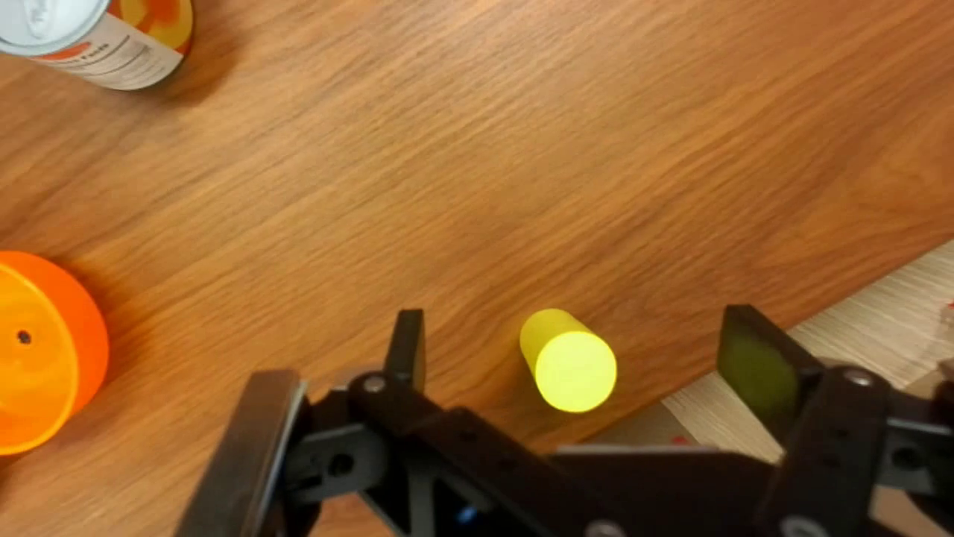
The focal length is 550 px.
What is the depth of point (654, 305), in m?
0.264
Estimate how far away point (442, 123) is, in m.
0.256
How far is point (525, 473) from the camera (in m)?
0.082
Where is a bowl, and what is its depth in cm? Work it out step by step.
Location: (88, 350)
Opposite edges: (54, 264), (54, 435)
Size in the image = 435 - 264 = 171 px
Actual size: about 7.5 cm
Depth = focal length * actual size / size in the image = 550 * 7.5 / 171 = 24.1 cm
